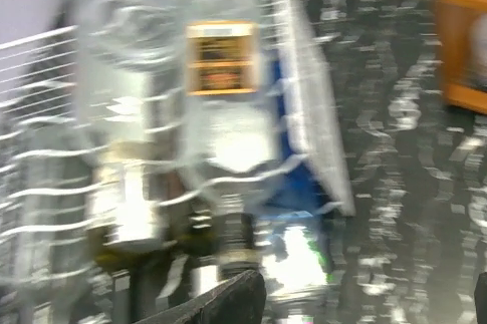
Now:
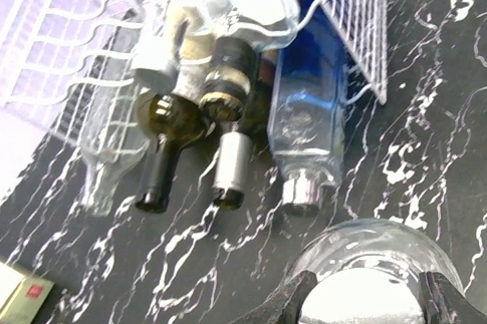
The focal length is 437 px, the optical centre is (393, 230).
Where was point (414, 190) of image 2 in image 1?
[397, 301]
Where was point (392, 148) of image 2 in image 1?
[365, 260]
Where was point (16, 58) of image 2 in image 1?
out of view
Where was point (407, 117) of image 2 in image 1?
[371, 228]
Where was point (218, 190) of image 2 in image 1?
out of view
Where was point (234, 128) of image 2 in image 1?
[209, 261]
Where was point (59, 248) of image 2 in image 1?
out of view
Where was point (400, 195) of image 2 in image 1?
[382, 306]
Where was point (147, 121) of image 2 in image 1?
[99, 257]
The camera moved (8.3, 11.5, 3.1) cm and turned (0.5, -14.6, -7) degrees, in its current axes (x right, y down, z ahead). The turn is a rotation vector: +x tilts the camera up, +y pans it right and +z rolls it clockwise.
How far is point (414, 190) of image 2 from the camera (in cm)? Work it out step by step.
Match in image 1: (397, 301)
Lens distortion: small
Without the rotation = (397, 301) rotated by (-0.5, 14.6, 7) degrees = (501, 314)
Disparity in y = 314 − 190 = 124 px
Pixels from centre = 314 − 230 = 84 px
Depth = (focal length × move down − pixels from centre × move ahead) ÷ disparity = (437 × 11.5 − 84 × 3.1) ÷ 124 = (5025.5 − 260.4) ÷ 124 = 4765.1 ÷ 124 = 38.4 cm
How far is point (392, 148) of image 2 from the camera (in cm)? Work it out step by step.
Match in image 1: (365, 260)
Lens distortion: small
Without the rotation = (365, 260) rotated by (-0.5, 14.6, 7) degrees = (473, 268)
Disparity in y = 268 − 148 = 120 px
Pixels from centre = 268 − 230 = 38 px
Depth = (focal length × move down − pixels from centre × move ahead) ÷ disparity = (437 × 11.5 − 38 × 3.1) ÷ 120 = (5025.5 − 117.8) ÷ 120 = 4907.7 ÷ 120 = 40.9 cm
